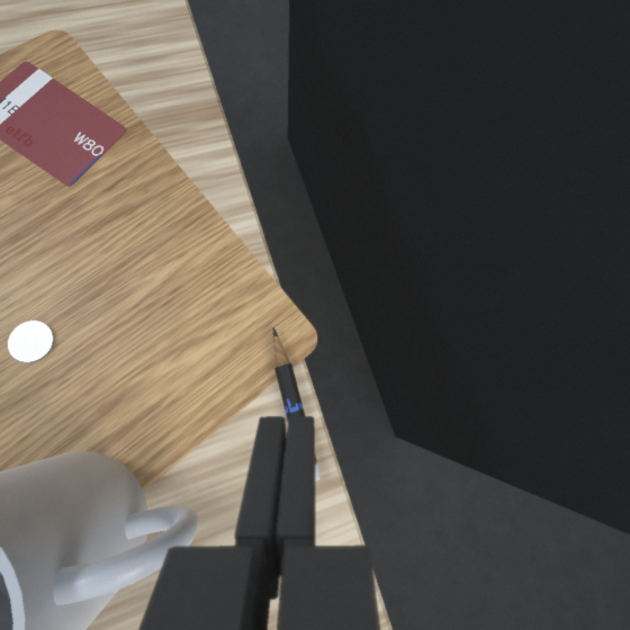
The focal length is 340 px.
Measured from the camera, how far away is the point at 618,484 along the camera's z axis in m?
0.346

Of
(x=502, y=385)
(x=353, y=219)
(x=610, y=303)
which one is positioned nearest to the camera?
(x=610, y=303)

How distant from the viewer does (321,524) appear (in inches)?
7.34

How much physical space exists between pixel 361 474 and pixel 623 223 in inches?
38.47

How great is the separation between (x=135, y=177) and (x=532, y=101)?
1.123 ft

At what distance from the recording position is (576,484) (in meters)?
0.401

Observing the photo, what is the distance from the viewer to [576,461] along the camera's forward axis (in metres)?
0.390

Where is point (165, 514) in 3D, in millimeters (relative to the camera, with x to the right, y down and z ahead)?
(-68, 91, 156)

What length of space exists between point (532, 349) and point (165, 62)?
45.1 cm

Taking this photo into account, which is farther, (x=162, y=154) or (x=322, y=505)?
(x=162, y=154)

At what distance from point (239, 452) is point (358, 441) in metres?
0.964

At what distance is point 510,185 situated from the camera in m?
0.364

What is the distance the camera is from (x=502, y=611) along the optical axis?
1014mm

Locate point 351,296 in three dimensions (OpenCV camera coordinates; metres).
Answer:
(0.116, -0.059, 1.095)

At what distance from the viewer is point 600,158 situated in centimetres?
27.2

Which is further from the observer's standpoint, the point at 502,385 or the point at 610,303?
the point at 502,385

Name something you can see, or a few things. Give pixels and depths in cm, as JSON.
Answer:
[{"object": "mug", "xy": [74, 530], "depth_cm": 12.5}, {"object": "card", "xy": [53, 124], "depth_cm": 22.2}, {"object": "pencil", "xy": [288, 385], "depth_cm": 19.1}, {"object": "coin", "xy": [30, 341], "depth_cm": 19.2}]

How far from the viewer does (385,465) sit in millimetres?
1074
